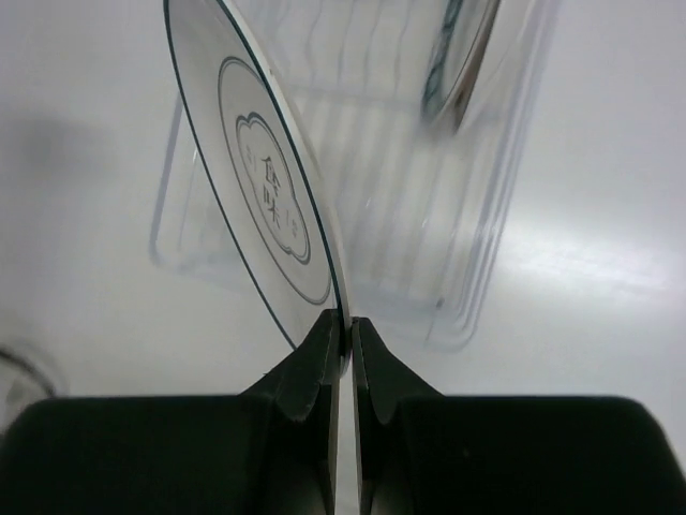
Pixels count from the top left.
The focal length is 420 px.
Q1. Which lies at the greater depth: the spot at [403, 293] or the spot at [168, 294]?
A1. spot at [168, 294]

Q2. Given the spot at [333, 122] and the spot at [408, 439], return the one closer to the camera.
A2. spot at [408, 439]

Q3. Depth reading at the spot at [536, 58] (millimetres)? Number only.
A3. 402

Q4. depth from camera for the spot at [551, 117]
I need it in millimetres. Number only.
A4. 399

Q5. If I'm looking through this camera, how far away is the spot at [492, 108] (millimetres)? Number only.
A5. 414

